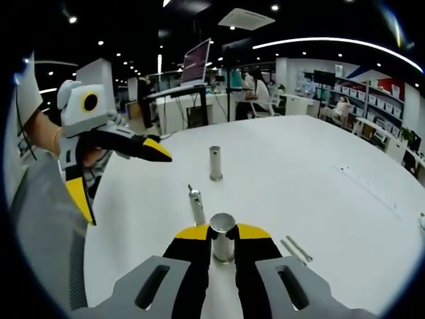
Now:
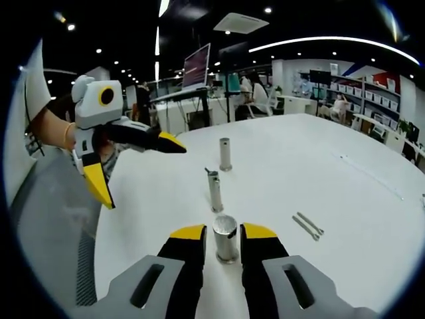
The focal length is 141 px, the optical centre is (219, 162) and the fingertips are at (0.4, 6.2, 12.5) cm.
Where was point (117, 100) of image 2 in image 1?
[102, 105]
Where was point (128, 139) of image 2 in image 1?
[114, 146]
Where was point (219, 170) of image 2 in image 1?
[208, 181]
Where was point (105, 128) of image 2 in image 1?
[91, 134]
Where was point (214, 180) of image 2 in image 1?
[195, 201]
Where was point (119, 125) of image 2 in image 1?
[105, 131]
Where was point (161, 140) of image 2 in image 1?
[145, 148]
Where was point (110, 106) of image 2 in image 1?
[94, 112]
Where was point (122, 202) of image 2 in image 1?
[112, 207]
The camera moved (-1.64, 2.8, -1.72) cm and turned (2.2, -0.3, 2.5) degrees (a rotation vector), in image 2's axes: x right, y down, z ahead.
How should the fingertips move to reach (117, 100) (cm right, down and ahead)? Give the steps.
Match in image 1: (102, 105)
Lens distortion: too large to triangulate
Depth by eye ~ 15.5 cm
Right of the camera ~ -15.1 cm
Down from the camera ~ -9.2 cm
From the fingertips = (right, down, depth) - fingertips = (-15.1, -9.2, 15.5) - (0.4, 6.2, 12.5) = (-15.5, -15.4, 3.0) cm
Between the fingers? no
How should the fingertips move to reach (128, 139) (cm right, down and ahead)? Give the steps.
Match in image 1: (114, 146)
Lens distortion: too large to triangulate
Depth by eye ~ 17.9 cm
Right of the camera ~ -13.7 cm
Down from the camera ~ -3.5 cm
From the fingertips = (right, down, depth) - fingertips = (-13.7, -3.5, 17.9) - (0.4, 6.2, 12.5) = (-14.1, -9.7, 5.4) cm
Between the fingers? no
